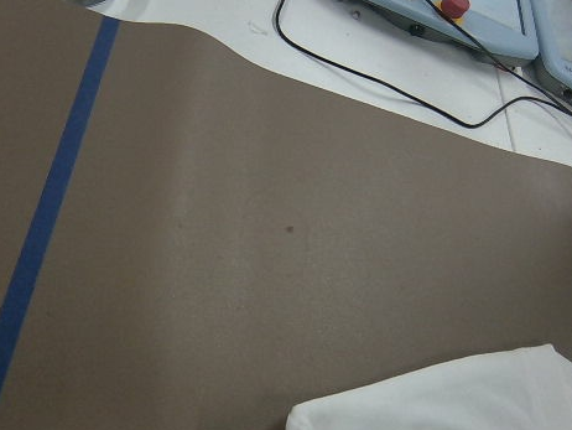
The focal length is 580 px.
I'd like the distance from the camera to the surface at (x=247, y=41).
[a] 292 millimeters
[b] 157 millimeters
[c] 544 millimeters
[c]
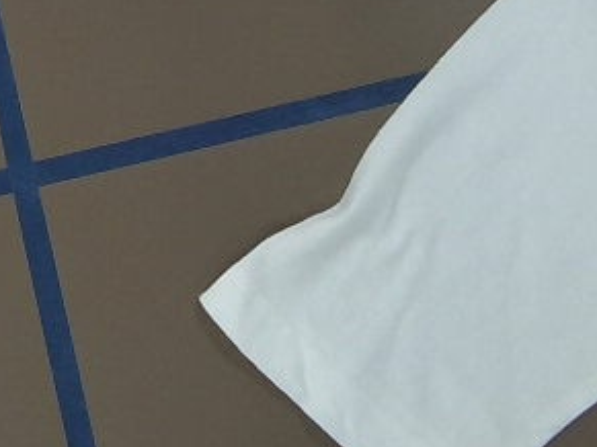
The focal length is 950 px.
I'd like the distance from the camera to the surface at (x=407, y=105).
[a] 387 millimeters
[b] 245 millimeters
[a]
